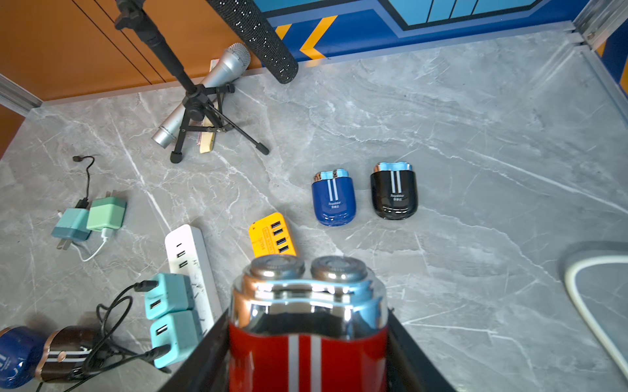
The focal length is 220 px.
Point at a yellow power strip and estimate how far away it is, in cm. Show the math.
Pixel: (269, 232)
Edge pixels: (252, 246), (289, 232)
Size in the image = √((289 − 252)² + (246 − 232)²) = 40 px
True size ≈ 5.0 cm
Distance = focal length × true size ÷ size in the image = 220 × 5.0 ÷ 40 = 27.5 cm
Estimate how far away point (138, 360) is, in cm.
27.9
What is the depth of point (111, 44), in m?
0.439
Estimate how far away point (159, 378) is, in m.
0.268
